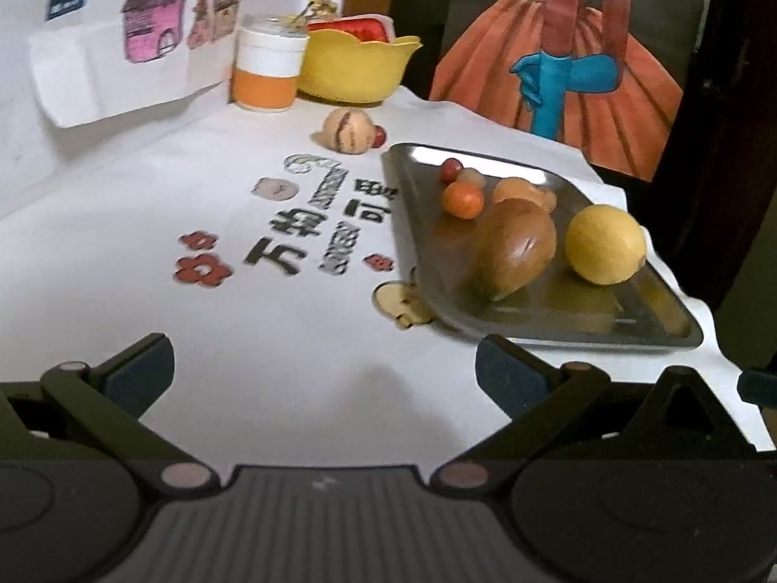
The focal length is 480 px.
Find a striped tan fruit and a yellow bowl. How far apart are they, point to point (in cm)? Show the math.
Striped tan fruit: pixel (347, 130), depth ≈ 44.0 cm
Yellow bowl: pixel (343, 69), depth ≈ 57.8 cm
Gap in the image plane ≈ 10.7 cm
Depth gap = 57.8 - 44.0 = 13.8 cm
Total distance = sqrt(gap in the image plane^2 + depth gap^2) = sqrt(10.7^2 + 13.8^2) = 17.5 cm
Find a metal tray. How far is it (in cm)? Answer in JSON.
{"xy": [563, 309], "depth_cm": 27.0}
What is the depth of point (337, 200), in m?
0.358
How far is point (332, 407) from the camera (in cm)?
18.1
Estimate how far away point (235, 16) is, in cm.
49.8
